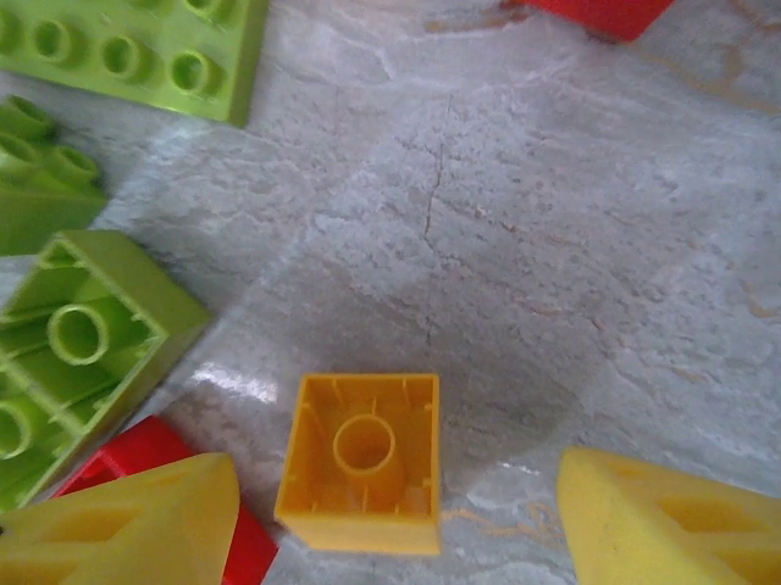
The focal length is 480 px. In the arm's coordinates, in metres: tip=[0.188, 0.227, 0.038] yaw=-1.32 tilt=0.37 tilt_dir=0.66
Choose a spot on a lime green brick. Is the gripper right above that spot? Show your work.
Lime green brick: at (95, 326)
Spot straight below the gripper: (404, 450)
Error right in the image ≈ -0.070 m
Error up in the image ≈ 0.027 m
Image right, in the arm's axes = (cos(yaw), sin(yaw)) = (cos(-1.32), sin(-1.32)) = (0.248, -0.969)
Image up, in the arm's axes = (-sin(yaw), cos(yaw)) = (0.969, 0.248)
Move = error right · image right + error up · image up = -0.070 · (0.248, -0.969) + 0.027 · (0.969, 0.248) = (0.009, 0.075) m
Goal = tip + move = (0.188, 0.227) + (0.009, 0.075) = (0.197, 0.302) m
Length of the move = √(0.009² + 0.075²) = 0.076 m
Lined up (within 0.02 m)? 0.076 ≥ 0.02, so no
